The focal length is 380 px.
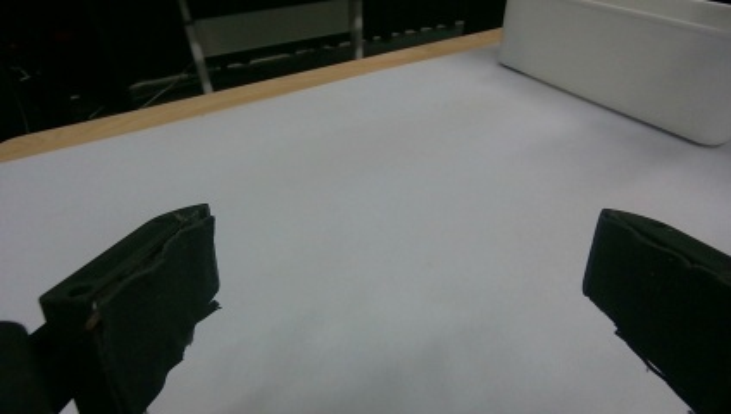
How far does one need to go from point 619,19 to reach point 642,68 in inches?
1.99

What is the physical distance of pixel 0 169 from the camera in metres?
0.318

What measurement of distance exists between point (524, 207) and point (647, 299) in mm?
217

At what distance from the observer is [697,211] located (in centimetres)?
27.9

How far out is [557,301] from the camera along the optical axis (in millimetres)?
219

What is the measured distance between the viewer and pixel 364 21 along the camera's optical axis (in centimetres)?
233.0

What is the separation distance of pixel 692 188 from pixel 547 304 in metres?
0.190

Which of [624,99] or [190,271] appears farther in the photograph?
[624,99]

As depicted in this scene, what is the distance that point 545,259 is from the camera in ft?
0.798

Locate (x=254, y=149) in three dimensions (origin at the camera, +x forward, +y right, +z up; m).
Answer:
(0.342, -0.102, 0.054)

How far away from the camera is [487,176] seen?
1.017ft

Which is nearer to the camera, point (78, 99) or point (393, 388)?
point (393, 388)

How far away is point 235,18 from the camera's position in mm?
1548

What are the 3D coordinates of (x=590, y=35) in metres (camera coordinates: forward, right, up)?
(0.380, 0.230, 0.176)

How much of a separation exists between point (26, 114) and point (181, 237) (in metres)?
1.488

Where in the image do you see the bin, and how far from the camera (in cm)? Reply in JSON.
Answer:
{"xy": [637, 69], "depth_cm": 35.7}

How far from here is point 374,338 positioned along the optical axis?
202 millimetres

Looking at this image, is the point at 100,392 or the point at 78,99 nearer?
the point at 100,392
